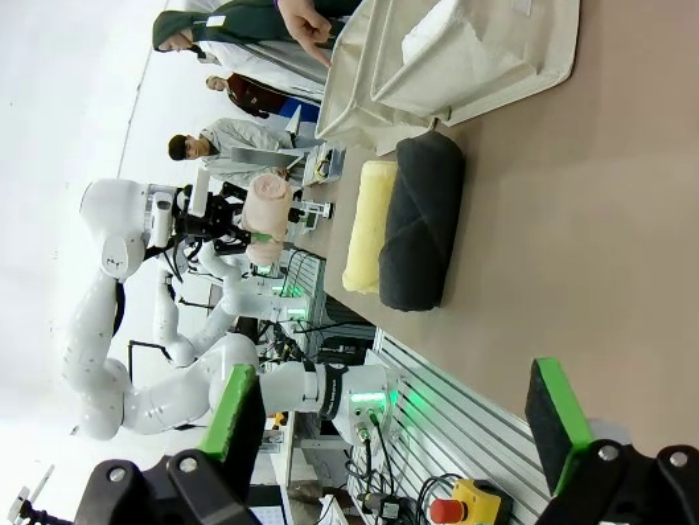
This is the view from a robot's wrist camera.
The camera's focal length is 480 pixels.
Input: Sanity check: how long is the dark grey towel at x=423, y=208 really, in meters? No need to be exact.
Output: It comes to about 0.21 m.
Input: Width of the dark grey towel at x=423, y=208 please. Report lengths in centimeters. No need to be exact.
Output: 8 cm
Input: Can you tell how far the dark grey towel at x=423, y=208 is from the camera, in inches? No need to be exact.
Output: That's 22 in.
